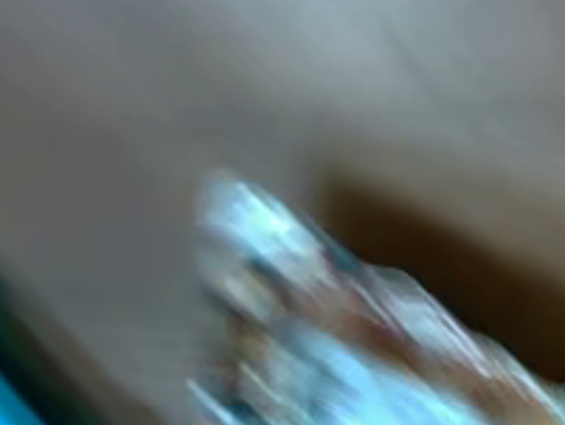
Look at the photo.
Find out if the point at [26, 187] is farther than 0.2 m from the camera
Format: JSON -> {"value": true}
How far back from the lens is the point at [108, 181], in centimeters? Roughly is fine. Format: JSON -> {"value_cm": 26}
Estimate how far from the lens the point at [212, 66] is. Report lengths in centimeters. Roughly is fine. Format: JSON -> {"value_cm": 23}
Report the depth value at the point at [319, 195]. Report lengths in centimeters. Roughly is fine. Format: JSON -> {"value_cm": 22}
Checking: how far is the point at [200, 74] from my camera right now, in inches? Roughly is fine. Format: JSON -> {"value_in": 9}
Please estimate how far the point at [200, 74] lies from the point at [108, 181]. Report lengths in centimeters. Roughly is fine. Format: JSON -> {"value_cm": 5}
